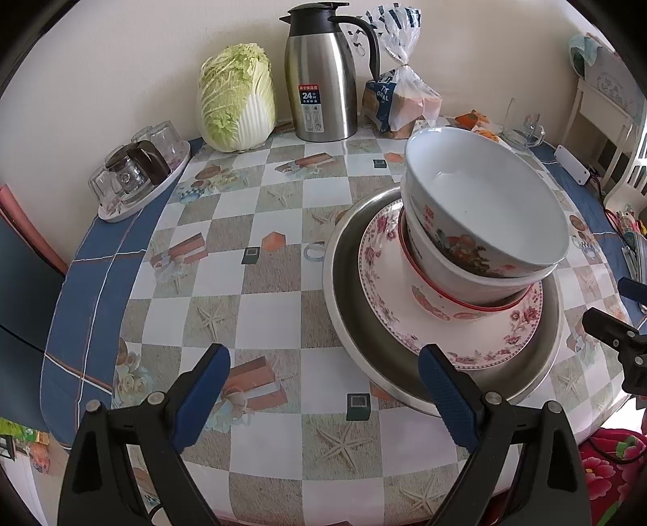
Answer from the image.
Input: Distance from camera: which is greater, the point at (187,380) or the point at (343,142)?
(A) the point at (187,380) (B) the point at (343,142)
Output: (B) the point at (343,142)
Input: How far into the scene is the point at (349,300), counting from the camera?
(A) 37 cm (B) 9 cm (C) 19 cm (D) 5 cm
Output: (C) 19 cm
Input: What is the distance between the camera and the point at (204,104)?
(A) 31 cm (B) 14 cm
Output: (A) 31 cm
